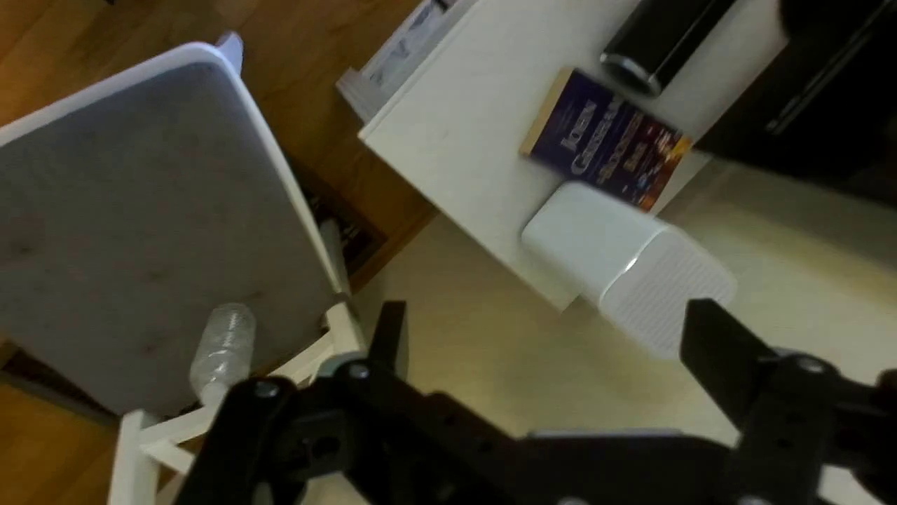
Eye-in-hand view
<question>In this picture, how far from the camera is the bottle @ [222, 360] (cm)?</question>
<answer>58.8</answer>
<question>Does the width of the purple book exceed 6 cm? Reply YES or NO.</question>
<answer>YES</answer>
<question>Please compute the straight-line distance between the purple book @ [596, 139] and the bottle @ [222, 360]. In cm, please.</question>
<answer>49.5</answer>
